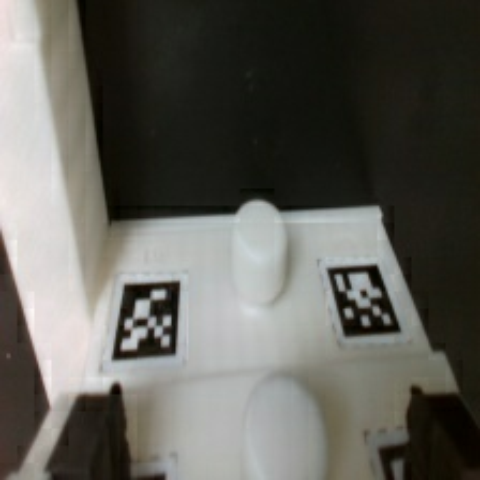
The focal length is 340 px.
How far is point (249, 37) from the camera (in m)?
0.12
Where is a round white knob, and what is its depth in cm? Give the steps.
Pixel: (258, 243)
Edges: (232, 252), (286, 252)
Apparent size = 286 − 232 = 54 px
True size ≈ 1.8 cm
Depth = focal length × true size / apparent size = 340 × 1.8 / 54 = 11.3 cm
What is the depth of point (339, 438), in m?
0.09
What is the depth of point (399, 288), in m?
0.13
